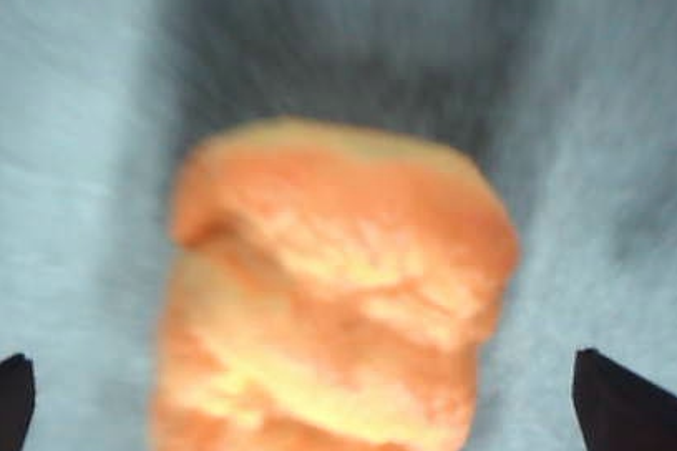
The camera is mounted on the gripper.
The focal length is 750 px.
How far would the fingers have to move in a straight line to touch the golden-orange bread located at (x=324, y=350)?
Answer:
Approximately 6 millimetres.
